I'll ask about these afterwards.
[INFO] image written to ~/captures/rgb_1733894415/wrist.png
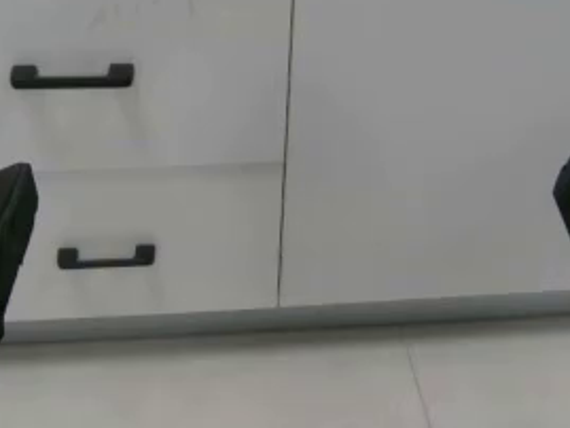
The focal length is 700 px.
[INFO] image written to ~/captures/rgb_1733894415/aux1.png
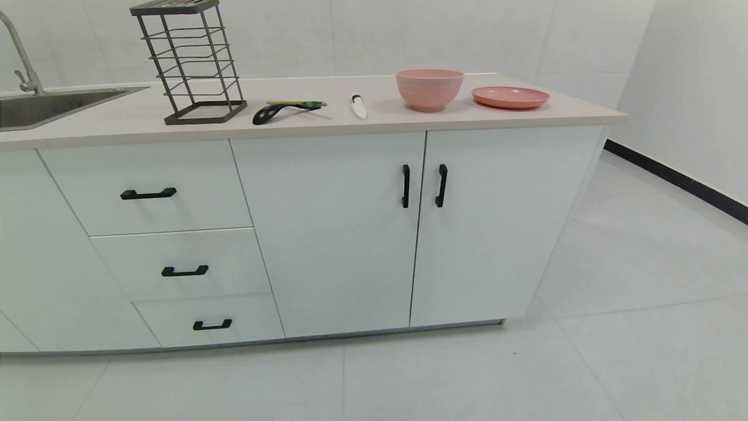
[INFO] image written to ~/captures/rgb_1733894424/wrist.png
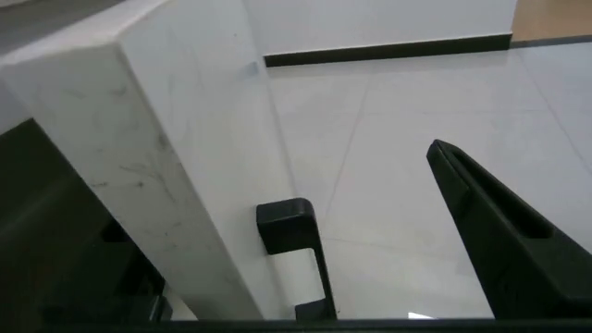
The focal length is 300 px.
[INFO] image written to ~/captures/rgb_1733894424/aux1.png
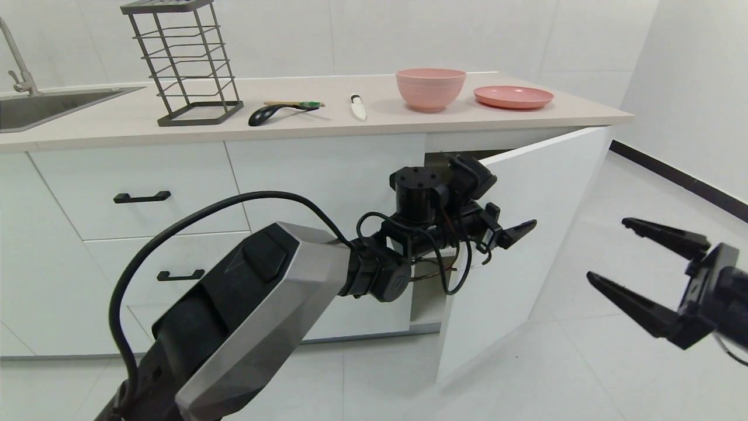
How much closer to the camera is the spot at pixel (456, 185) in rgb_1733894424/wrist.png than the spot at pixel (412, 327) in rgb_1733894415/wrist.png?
828 mm.
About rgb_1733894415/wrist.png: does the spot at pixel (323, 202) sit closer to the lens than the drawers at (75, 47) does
No.
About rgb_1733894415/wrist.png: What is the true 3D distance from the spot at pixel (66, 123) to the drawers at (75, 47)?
77 mm.
